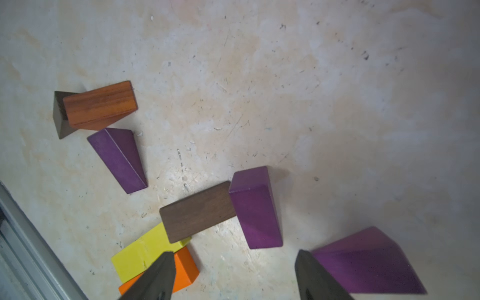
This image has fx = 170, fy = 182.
From the tips of the fingers, how far is it to the dark brown block @ (x=197, y=211)?
A: 25.4 cm
B: 12.5 cm
C: 6.1 cm
D: 3.0 cm

C

